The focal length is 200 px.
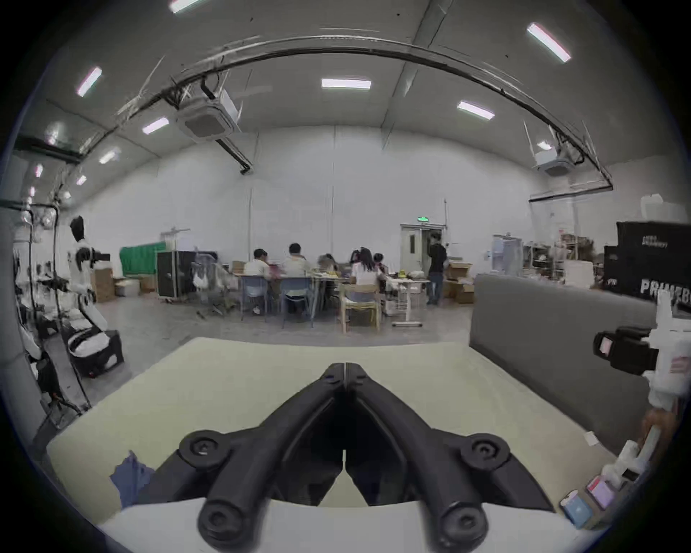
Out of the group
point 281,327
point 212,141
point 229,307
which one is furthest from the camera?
point 212,141

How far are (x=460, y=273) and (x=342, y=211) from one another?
3992mm

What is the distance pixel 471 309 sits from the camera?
420.2 centimetres

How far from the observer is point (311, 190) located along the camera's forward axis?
567.8cm

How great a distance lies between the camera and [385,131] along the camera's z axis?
5.19 m

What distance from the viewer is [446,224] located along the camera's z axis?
19.655 ft

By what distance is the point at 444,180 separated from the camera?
19.093 ft

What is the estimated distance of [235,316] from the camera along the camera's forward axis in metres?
3.45

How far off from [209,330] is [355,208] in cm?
487.8

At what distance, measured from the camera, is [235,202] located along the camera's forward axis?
5.58m

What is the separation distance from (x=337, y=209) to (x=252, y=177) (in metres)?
2.93

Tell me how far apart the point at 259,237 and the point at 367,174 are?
3.77 metres

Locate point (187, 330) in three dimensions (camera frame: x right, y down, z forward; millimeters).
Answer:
(-2451, 821, 2487)

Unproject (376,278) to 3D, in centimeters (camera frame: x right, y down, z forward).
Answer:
(45.2, 1.3, 298.2)

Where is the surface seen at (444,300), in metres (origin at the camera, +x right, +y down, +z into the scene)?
(2.761, 0.638, 5.288)

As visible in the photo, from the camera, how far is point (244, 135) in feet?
17.43

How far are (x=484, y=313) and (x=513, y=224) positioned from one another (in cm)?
797.3

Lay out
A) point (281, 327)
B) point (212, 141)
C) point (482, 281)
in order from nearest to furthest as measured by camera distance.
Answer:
point (482, 281) < point (281, 327) < point (212, 141)

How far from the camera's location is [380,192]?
5.78 metres

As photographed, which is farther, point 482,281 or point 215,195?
point 215,195

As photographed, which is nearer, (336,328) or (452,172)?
(336,328)

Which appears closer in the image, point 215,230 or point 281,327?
point 281,327

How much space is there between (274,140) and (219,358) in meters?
6.79
